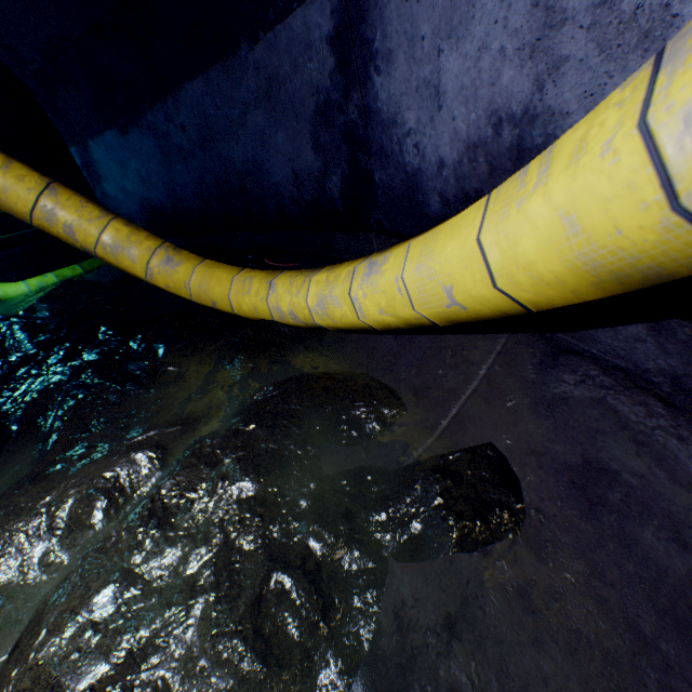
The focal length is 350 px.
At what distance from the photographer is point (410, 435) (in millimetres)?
1554

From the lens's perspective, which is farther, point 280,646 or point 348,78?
point 348,78

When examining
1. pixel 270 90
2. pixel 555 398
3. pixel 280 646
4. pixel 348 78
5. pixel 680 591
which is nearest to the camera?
pixel 680 591

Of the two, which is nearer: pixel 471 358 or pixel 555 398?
pixel 555 398

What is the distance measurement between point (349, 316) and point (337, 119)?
1.75 metres

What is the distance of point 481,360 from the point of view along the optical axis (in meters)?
1.62

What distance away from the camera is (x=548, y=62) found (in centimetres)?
124

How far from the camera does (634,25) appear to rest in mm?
972

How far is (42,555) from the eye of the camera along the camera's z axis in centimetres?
136

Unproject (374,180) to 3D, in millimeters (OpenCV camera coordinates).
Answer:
(221, -1278, 2664)

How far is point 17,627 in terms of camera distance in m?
1.19

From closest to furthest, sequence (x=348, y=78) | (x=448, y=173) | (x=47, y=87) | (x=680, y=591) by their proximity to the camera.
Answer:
(x=680, y=591) → (x=448, y=173) → (x=348, y=78) → (x=47, y=87)

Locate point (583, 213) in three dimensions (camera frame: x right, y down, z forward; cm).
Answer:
(48, -27, 69)

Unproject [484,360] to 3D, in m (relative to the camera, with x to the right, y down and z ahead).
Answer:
(0.65, 0.07, 1.61)

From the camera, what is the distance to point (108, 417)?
83.4 inches

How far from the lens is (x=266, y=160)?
3.70m

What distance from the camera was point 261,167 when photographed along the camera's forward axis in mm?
3805

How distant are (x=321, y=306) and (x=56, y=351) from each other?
8.85 ft

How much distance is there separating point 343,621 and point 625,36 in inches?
74.2

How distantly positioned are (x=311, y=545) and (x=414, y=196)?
207 centimetres

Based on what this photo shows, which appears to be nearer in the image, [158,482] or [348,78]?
[158,482]

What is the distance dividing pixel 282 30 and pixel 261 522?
3389mm

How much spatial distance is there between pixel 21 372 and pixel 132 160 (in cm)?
378
